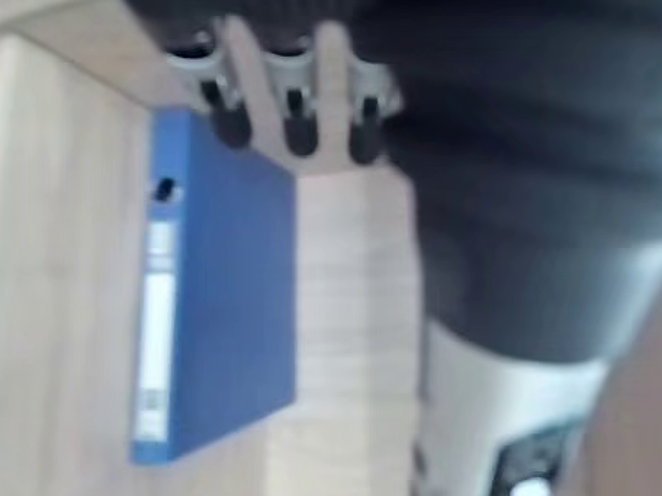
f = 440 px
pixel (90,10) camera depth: 23.9 cm.
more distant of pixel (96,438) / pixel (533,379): Pixel (96,438).
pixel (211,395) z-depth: 38.5 cm.
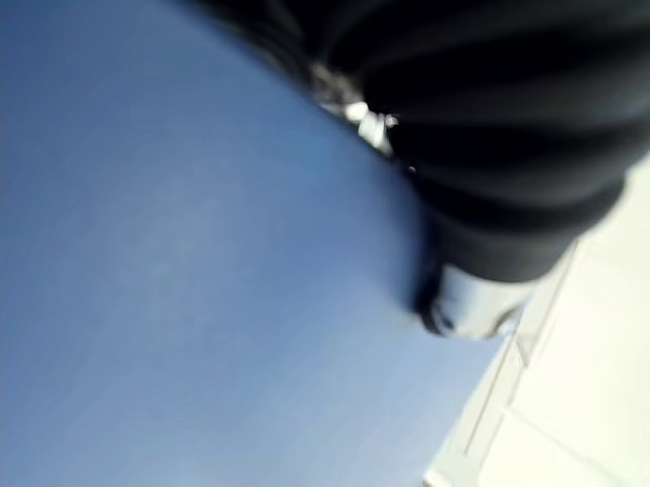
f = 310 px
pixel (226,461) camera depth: 7.9 cm.
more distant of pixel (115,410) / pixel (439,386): Pixel (439,386).
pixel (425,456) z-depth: 15.3 cm.
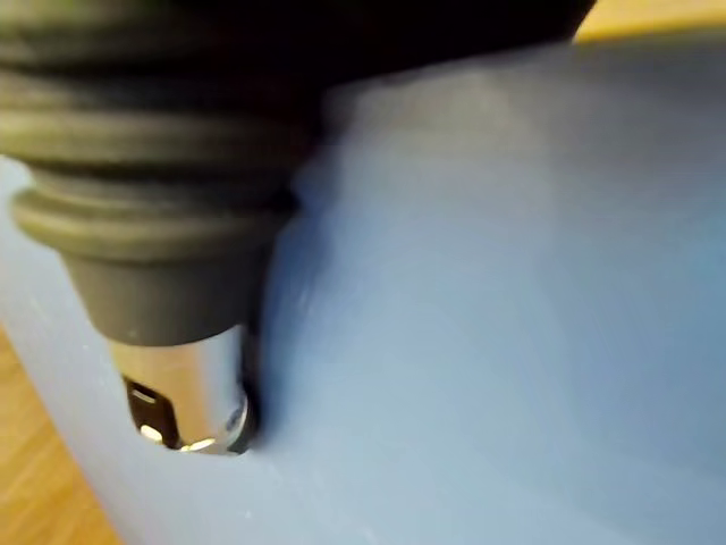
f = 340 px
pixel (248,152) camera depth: 6.3 cm.
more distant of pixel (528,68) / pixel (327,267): Pixel (327,267).
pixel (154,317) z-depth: 7.7 cm.
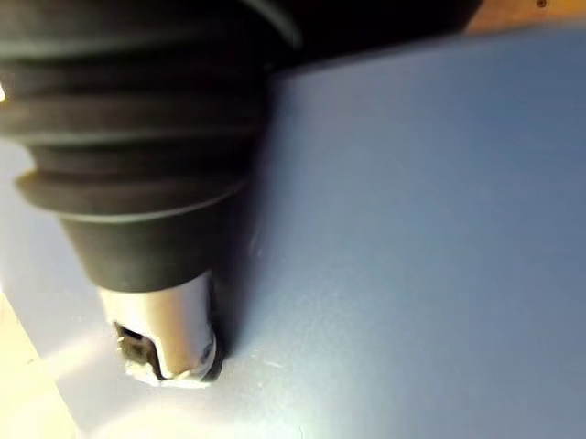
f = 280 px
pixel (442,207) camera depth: 6.0 cm.
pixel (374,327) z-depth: 7.3 cm.
